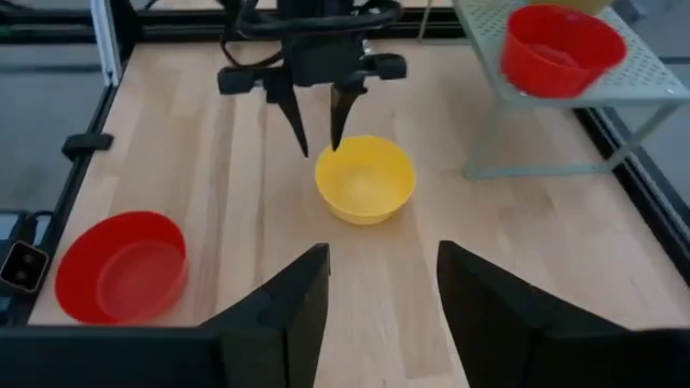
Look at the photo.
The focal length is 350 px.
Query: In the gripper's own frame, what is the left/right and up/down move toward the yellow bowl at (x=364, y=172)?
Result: right by 1.4 cm, down by 7.7 cm
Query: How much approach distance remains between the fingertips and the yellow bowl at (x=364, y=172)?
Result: ~34.2 cm
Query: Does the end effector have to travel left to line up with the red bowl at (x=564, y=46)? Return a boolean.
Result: false
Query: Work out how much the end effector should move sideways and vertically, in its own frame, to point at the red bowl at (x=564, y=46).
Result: right by 24.2 cm, up by 7.7 cm
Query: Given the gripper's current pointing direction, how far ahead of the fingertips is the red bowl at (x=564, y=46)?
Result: ~34.0 cm
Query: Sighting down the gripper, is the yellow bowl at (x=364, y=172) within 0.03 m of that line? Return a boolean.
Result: false
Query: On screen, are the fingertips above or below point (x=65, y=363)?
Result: above
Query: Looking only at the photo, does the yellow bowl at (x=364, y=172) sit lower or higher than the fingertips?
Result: higher
